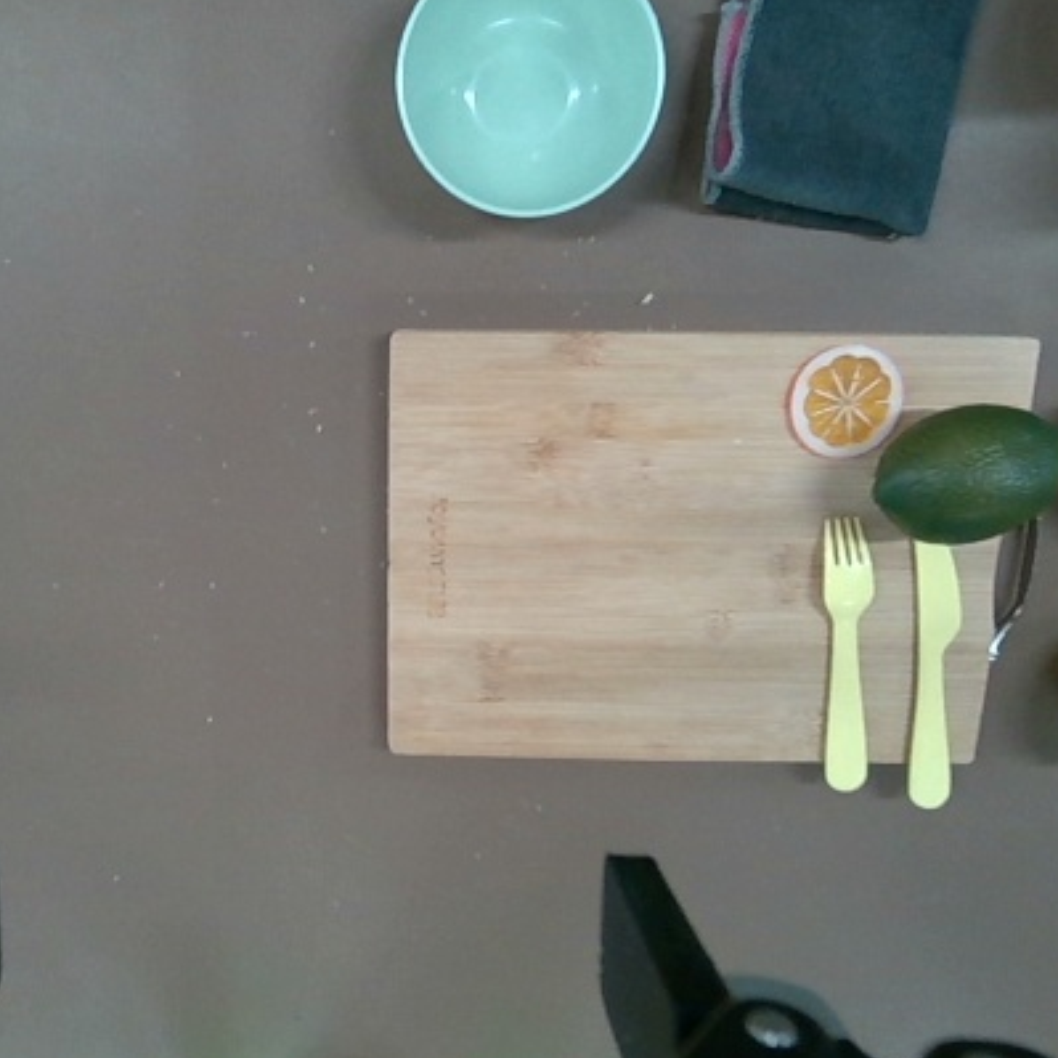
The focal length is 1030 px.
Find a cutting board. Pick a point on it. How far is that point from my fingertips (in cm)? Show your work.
Where the fingertips would meet: at (310, 879), depth ~ 16.4 cm
Cutting board: at (637, 542), depth ~ 54.7 cm
Ahead = object depth - fingertip depth = 54.7 - 16.4 = 38.3 cm
Right of the fingertips ~ 14.9 cm
Down from the fingertips ~ -4.0 cm
Total distance = sqrt(ahead**2 + right**2 + down**2) = sqrt(38.3**2 + 14.9**2 + (-4.0)**2) = 41.3 cm
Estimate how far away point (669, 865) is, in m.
0.61
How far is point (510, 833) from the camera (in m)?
0.61
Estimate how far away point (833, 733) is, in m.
0.56
